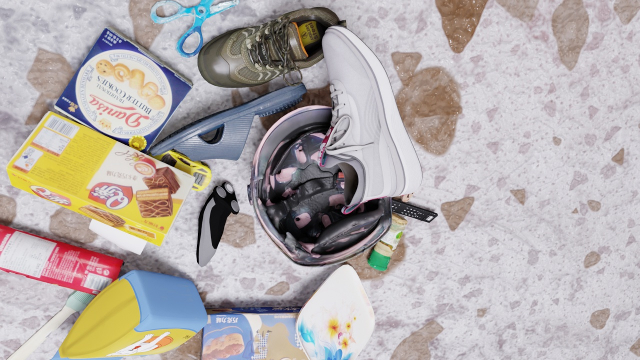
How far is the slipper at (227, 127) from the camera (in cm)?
72.6
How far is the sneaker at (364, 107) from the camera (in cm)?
64.8
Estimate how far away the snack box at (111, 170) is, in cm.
68.5
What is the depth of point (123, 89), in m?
0.680
